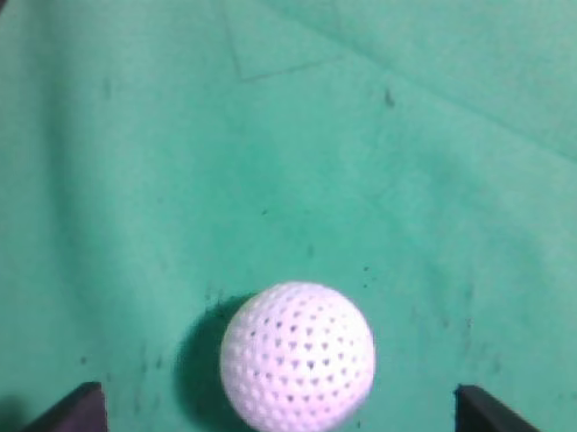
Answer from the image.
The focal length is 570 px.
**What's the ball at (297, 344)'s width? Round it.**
Roughly 4cm

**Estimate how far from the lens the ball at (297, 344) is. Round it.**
Roughly 14cm

